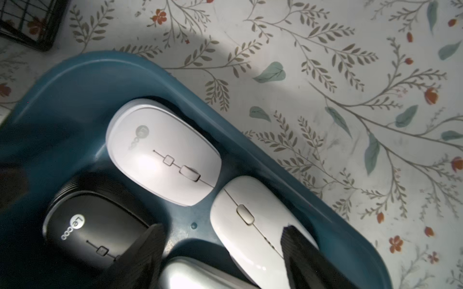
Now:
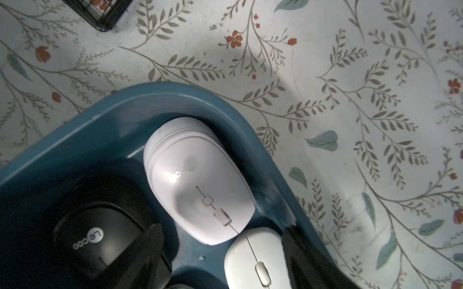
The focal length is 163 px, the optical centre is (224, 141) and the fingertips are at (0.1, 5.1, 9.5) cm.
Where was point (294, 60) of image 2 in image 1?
[218, 14]
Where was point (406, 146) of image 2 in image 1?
[351, 50]
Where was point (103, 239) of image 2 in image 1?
[85, 223]
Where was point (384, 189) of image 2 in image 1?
[346, 97]
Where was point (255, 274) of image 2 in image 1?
[238, 216]
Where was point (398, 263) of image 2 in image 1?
[388, 161]
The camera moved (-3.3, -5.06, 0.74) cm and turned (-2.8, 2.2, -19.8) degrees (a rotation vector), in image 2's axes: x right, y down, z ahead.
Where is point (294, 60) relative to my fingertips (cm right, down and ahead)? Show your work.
Match in image 1: (218, 14)
Lens distortion: small
Corrected for the turn = (218, 14) rotated by (2.8, -2.2, 19.8) degrees = (258, 6)
Parallax in y = 6 − 60 = -54 px
Pixels from centre = 6 − 141 = -135 px
Depth = (focal length × move down − pixels from centre × move ahead) ÷ parallax = (163 × (-5.06) − (-135) × 0.74) ÷ (-54) = (-824.78 − (-99.9)) ÷ (-54) = -724.88 ÷ (-54) = 13.4 cm
Right of the camera ≈ 5.8 cm
Down from the camera ≈ -6.2 cm
From the fingertips = (right, down, depth) − fingertips = (5.8, -6.2, 13.4) − (0.1, 5.1, 9.5) = (5.7, -11.3, 3.9) cm
Between the fingers? no
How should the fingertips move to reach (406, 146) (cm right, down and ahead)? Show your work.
Match in image 1: (351, 50)
Lens distortion: small, but non-square pixels can throw off triangulation
Depth ≈ 15.7 cm
Right of the camera = (x − centre x) × depth ÷ focal length = (406 − 224) × 15.7 ÷ 163 = 17.5 cm
Down from the camera = (y − centre y) × depth ÷ focal length = (146 − 141) × 15.7 ÷ 163 = 0.5 cm
From the fingertips = (right, down, depth) − fingertips = (17.5, 0.5, 15.7) − (0.1, 5.1, 9.5) = (17.4, -4.6, 6.2) cm
Between the fingers? no
